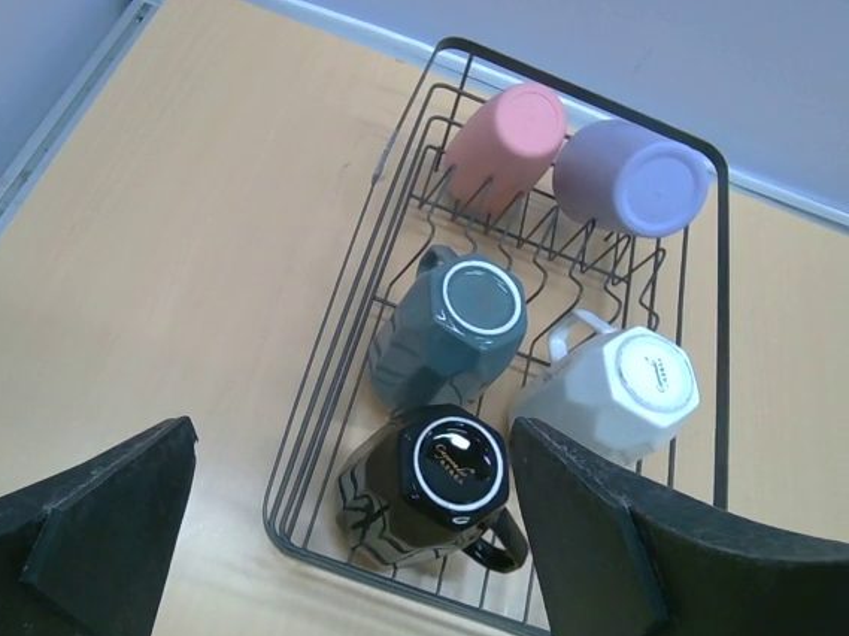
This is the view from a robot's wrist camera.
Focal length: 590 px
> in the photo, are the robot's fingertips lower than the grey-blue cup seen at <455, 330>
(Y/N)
Y.
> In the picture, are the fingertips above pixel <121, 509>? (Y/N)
Y.
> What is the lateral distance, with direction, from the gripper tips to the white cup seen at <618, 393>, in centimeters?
Taken left-right from the claw, the white cup seen at <618, 393> is located 13.9 centimeters to the right.
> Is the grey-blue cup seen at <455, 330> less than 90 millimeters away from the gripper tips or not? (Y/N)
N.
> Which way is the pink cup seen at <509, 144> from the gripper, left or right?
Relative to the end effector, the pink cup seen at <509, 144> falls on the right.
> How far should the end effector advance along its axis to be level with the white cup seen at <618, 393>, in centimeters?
The white cup seen at <618, 393> lies ahead of the gripper tips, along the gripper axis, by 10.6 centimeters.
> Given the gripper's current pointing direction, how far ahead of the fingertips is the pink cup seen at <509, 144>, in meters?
Along the gripper's pointing direction, the pink cup seen at <509, 144> lies ahead of the fingertips by 0.279 meters.
